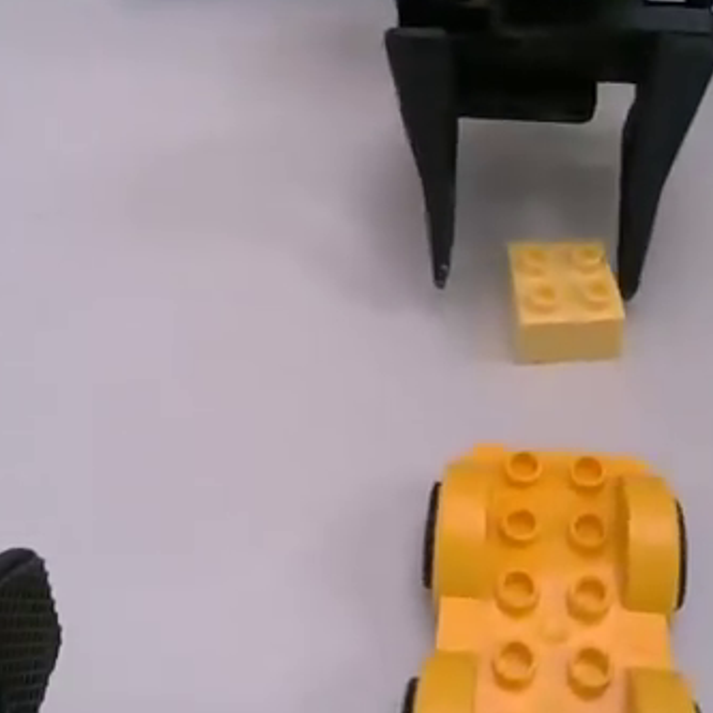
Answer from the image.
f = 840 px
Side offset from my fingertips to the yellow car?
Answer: 20 mm right.
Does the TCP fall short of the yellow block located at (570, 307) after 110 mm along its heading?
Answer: Yes.
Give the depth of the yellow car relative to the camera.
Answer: 176 mm.
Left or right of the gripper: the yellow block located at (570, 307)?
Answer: Right.
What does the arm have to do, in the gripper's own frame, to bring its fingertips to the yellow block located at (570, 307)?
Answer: 35 mm right, 45 mm down, 158 mm forward.
